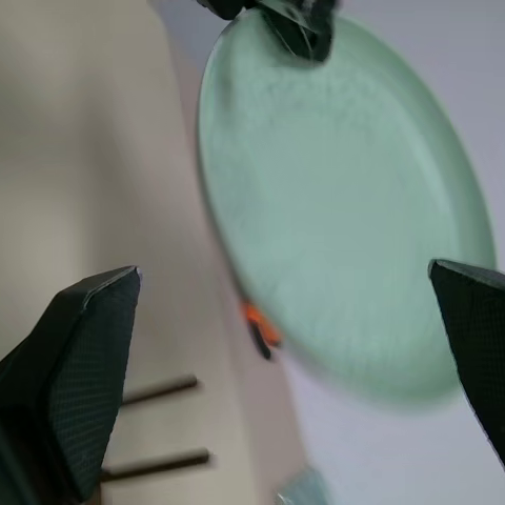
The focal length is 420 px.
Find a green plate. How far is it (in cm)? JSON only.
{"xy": [342, 184], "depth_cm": 21.6}
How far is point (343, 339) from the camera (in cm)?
17.6
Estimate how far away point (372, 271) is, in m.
0.202
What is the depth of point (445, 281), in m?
0.094
